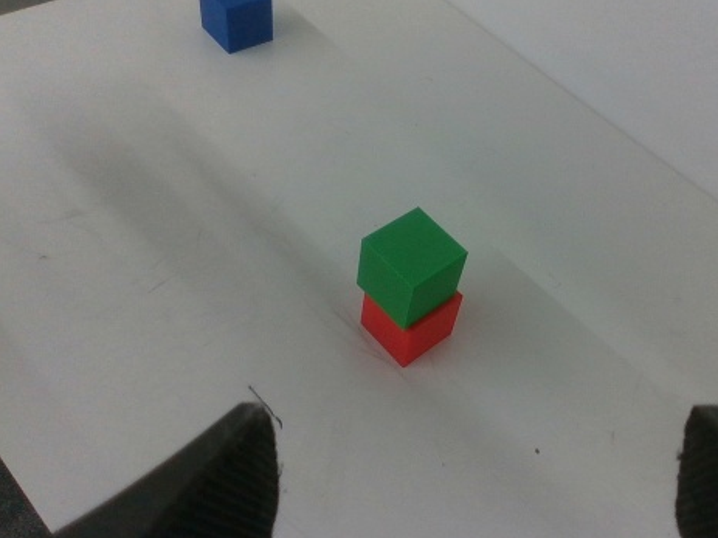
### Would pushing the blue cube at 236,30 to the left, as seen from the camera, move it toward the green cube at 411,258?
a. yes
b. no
b. no

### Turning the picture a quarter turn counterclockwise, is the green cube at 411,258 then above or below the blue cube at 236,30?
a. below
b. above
b. above

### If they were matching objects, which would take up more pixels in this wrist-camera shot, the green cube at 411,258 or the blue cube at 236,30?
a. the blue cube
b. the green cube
b. the green cube

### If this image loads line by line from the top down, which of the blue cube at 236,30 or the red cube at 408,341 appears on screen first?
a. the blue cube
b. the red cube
a. the blue cube

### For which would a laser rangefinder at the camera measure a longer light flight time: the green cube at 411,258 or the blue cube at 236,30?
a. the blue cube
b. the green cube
a. the blue cube

